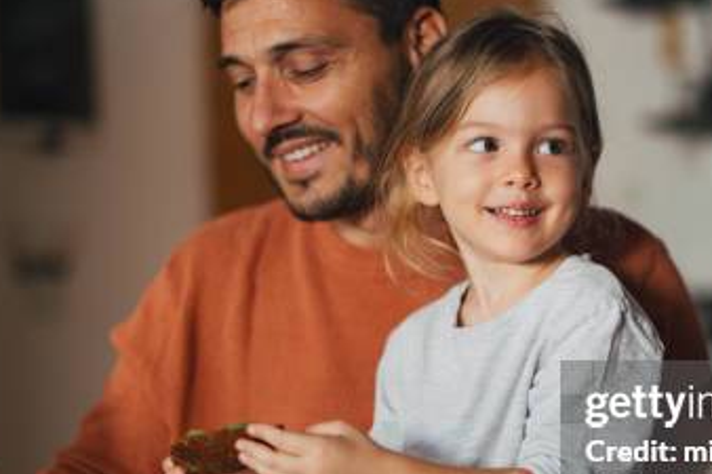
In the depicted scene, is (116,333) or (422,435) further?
(116,333)

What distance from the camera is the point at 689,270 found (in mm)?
5197

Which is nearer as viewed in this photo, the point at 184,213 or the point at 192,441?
the point at 192,441

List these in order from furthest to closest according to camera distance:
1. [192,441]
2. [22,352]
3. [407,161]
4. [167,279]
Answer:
[22,352] → [167,279] → [407,161] → [192,441]

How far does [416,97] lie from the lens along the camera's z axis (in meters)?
1.50

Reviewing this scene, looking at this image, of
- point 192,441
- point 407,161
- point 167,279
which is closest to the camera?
point 192,441

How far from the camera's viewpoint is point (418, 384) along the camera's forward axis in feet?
4.81

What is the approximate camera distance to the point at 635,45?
528 cm

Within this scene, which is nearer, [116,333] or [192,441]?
[192,441]

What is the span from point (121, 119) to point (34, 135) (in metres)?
0.25

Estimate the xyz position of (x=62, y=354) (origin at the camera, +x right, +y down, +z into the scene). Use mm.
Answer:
(-767, 309, 3658)

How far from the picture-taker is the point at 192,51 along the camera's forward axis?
393 centimetres

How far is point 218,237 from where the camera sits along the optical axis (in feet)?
5.99

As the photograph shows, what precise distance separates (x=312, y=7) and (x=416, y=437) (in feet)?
1.70

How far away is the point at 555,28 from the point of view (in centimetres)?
146

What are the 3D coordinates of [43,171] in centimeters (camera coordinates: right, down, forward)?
(-81, -17, 366)

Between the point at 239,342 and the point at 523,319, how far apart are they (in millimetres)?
461

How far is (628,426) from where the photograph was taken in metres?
1.31

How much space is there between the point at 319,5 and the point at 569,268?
1.50ft

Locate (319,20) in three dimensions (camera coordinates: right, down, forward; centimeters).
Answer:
(-4, -25, 161)

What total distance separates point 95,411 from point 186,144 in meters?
2.20

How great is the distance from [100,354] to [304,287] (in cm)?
213

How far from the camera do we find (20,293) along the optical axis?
360cm
